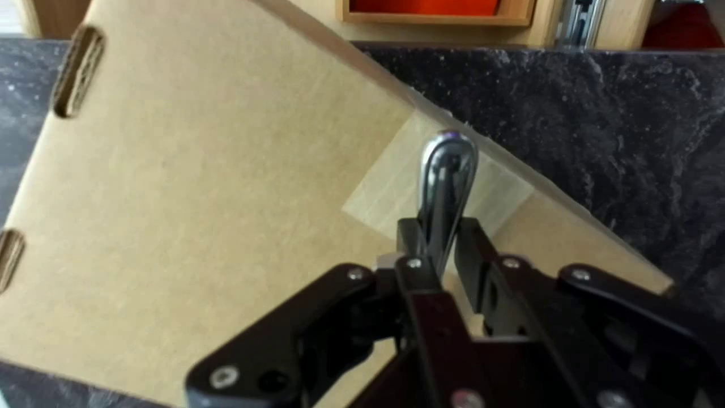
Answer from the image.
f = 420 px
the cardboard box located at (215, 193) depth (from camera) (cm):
18
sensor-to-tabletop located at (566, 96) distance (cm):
27
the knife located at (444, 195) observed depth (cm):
16
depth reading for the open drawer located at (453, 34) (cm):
36
